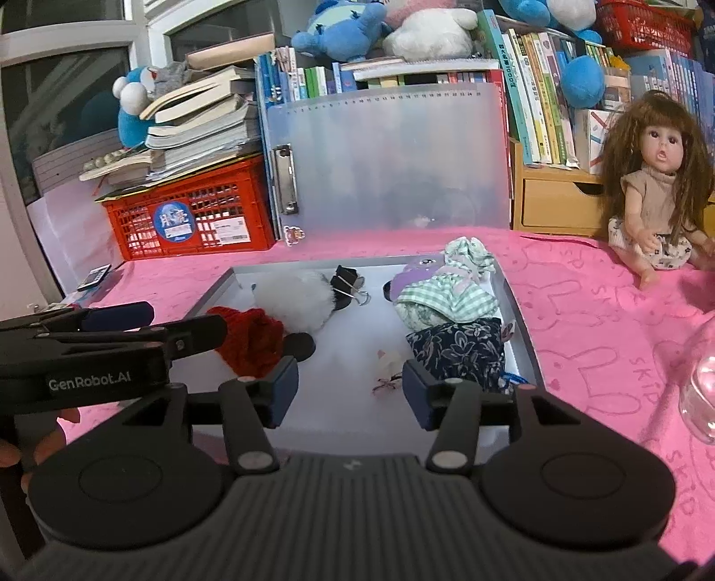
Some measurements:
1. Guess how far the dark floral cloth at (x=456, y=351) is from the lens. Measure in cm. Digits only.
21.5
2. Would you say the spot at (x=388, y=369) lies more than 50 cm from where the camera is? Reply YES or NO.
NO.
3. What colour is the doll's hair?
Brown
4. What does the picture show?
A black gripper faces a tray of cloths and soft items on a pink-covered surface, with books, plush toys, red baskets and a doll behind it.
